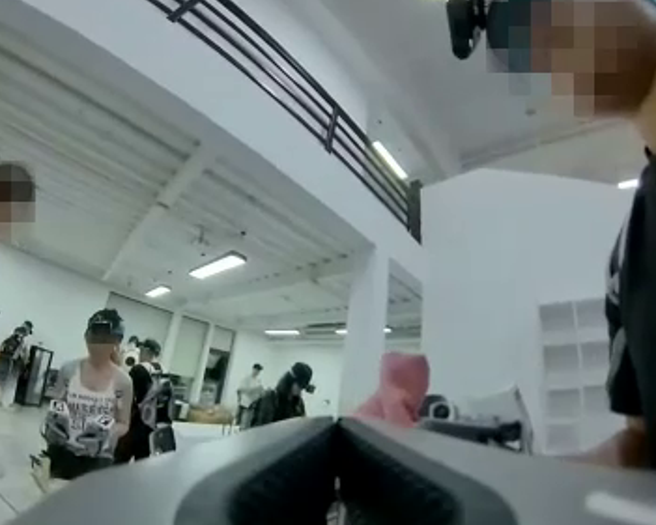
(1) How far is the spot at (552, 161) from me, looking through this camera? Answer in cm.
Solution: about 426 cm
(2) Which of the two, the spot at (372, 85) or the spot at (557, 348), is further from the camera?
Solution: the spot at (372, 85)
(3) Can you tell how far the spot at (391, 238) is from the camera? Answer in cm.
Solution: about 271 cm
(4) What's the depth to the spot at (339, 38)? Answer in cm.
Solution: about 308 cm
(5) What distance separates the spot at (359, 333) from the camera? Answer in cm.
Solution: about 228 cm
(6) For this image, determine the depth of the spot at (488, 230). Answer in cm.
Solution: about 278 cm
